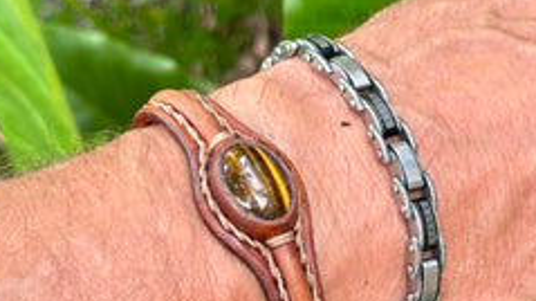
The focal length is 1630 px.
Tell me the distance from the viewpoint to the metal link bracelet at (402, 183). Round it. From the lens, the metal link bracelet at (402, 183) is about 35 centimeters away.
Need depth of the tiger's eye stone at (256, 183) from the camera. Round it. From where the picture was taken, the tiger's eye stone at (256, 183) is about 33 centimeters away.
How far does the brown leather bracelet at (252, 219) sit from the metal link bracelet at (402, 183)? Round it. Between the metal link bracelet at (402, 183) and the brown leather bracelet at (252, 219), the distance is 4 centimeters.
